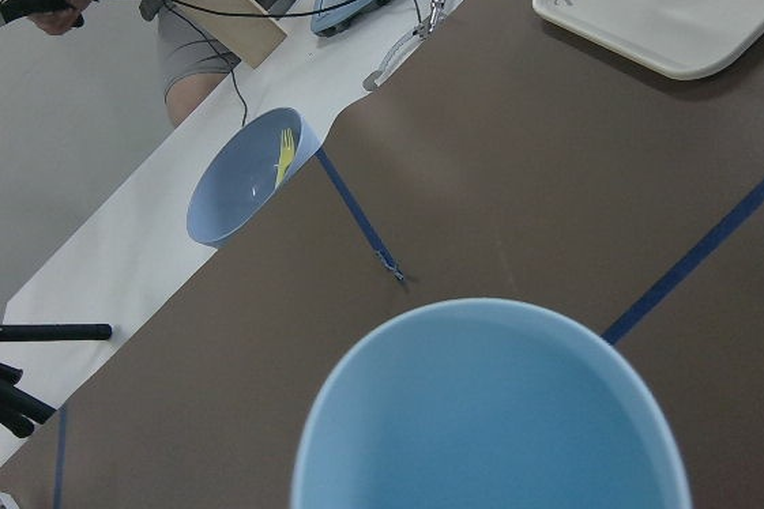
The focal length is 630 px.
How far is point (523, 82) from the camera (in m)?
0.529
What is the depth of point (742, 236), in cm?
34.4
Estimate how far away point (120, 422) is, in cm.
61.0
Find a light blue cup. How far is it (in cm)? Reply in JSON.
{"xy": [237, 183], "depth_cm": 82.8}
